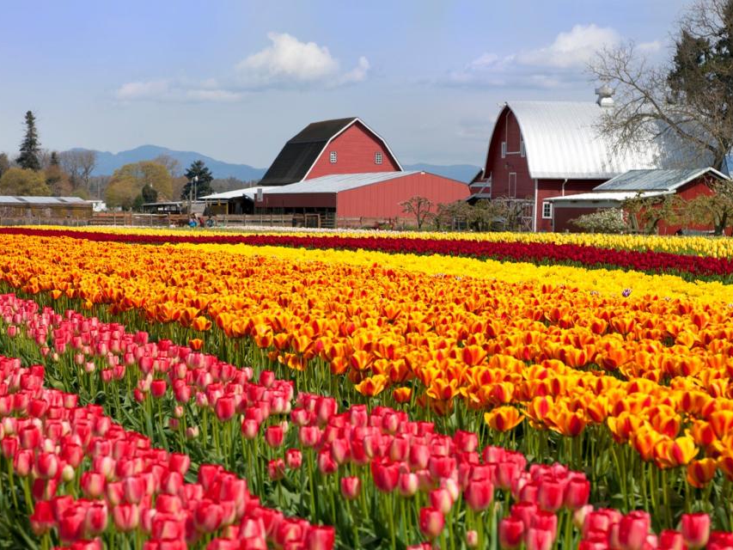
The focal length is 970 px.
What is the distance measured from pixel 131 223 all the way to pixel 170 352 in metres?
50.0

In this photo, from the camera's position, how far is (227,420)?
4225 millimetres

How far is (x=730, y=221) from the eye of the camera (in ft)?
109

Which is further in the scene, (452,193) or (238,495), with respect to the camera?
(452,193)

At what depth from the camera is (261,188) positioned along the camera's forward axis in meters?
69.7

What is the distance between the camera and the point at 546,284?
9.42m

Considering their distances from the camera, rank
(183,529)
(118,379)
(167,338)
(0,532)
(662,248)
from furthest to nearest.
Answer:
(662,248) → (167,338) → (118,379) → (0,532) → (183,529)

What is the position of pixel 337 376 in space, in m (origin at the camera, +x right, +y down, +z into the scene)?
(-0.17, 0.60, 5.72)

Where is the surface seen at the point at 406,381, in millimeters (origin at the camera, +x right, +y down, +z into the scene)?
(214, 576, 5250)

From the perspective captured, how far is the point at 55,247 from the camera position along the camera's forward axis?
17.0 meters

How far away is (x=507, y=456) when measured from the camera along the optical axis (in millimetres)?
3129

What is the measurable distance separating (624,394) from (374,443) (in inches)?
45.4

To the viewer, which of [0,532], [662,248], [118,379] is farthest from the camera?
[662,248]

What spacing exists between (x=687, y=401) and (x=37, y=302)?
8.57m

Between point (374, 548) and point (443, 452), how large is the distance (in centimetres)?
52

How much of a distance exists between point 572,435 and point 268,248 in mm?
17214

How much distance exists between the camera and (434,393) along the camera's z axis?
13.8ft

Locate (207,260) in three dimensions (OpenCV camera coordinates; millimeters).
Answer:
(-2146, -192, 13023)

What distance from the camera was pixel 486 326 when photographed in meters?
6.18

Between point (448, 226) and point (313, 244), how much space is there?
24.8m

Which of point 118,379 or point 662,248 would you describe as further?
point 662,248

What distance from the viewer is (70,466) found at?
3322mm
